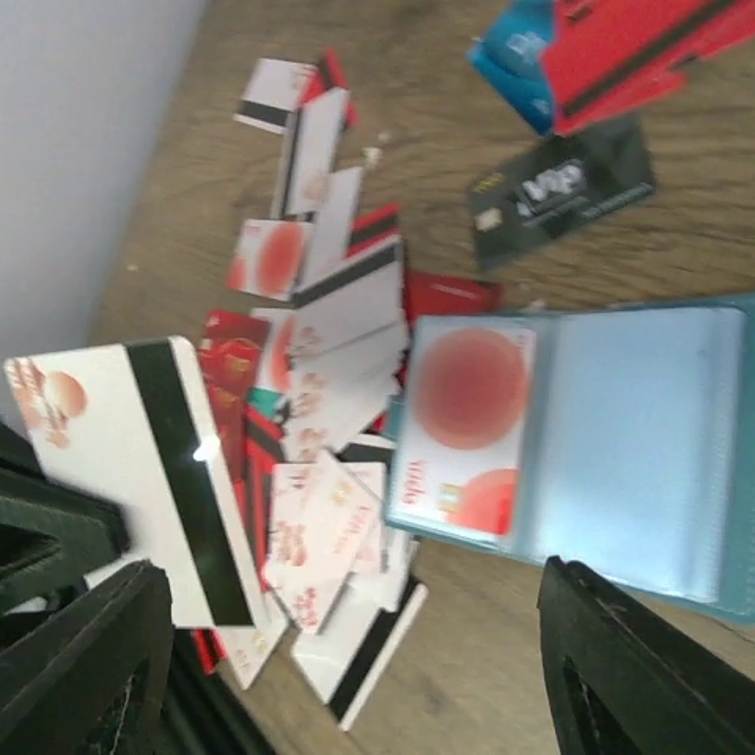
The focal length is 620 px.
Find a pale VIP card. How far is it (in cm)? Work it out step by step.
Pixel: (279, 82)
Edges: (259, 127), (288, 62)
Size in pixels = sqrt((288 - 259)**2 + (127 - 62)**2) = 71 px
Actual size ~ 5.4 cm
Depth = focal length * actual size / size in pixels = 620 * 5.4 / 71 = 47.2 cm
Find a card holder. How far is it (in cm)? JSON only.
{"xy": [650, 456], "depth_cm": 20.8}
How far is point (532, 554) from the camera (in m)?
0.235
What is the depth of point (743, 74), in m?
0.229
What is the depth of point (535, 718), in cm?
23.2
